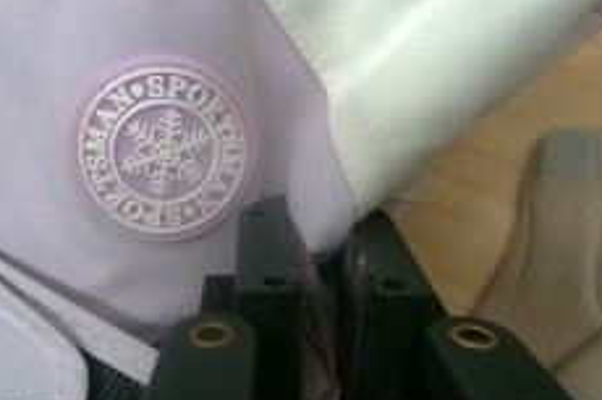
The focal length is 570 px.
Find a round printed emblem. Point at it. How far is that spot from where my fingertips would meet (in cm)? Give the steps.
Where the fingertips would meet: at (298, 254), depth ~ 11.2 cm
Round printed emblem: at (163, 145), depth ~ 8.8 cm
Ahead = object depth - fingertip depth = 8.8 - 11.2 = -2.4 cm
Right of the fingertips ~ -2.3 cm
Down from the fingertips ~ -1.8 cm
Total distance = sqrt(ahead**2 + right**2 + down**2) = sqrt((-2.4)**2 + (-2.3)**2 + (-1.8)**2) = 3.8 cm
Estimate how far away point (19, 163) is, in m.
0.09
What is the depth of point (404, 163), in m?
0.09
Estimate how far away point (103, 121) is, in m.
0.09
